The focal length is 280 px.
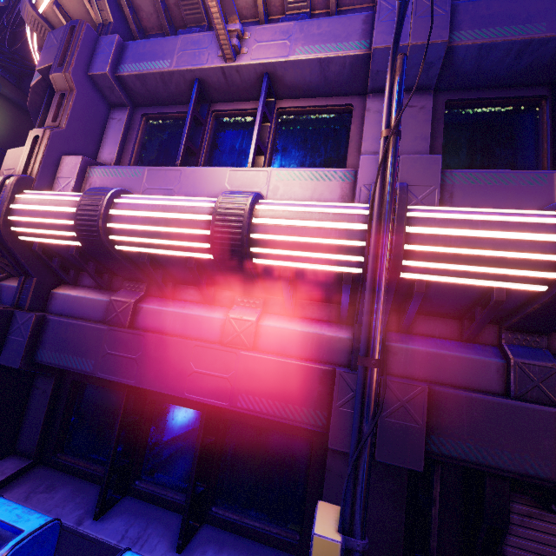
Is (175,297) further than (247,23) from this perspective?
No

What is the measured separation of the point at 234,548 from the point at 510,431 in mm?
3219

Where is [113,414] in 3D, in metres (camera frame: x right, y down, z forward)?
(-2.51, 2.08, 4.23)

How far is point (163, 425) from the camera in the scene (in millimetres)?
4023

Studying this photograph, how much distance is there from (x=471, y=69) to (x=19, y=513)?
23.5ft

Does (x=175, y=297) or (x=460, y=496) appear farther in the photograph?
(x=175, y=297)

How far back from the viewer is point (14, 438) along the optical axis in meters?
4.14

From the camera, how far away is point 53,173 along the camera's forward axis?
4273 millimetres

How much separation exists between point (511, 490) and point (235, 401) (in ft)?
9.67

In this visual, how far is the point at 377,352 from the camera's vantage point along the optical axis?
1995 millimetres

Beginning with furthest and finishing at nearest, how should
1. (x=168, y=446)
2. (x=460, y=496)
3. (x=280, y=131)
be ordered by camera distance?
(x=280, y=131) → (x=168, y=446) → (x=460, y=496)

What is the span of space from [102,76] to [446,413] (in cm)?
678

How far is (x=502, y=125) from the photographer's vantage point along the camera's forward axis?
12.4 feet

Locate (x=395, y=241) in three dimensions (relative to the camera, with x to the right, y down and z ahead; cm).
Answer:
(106, -33, 251)

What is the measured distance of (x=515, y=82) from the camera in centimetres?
363

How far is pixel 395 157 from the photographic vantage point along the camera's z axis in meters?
2.25

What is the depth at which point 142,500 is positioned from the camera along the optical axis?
146 inches

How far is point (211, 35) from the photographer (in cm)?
436

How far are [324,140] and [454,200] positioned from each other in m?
2.20

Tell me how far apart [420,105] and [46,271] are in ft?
19.8

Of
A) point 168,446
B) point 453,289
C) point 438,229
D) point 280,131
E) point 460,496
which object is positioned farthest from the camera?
point 280,131

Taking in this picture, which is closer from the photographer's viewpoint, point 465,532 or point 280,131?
point 465,532

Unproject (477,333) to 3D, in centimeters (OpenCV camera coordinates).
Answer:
(211, 58, 294)
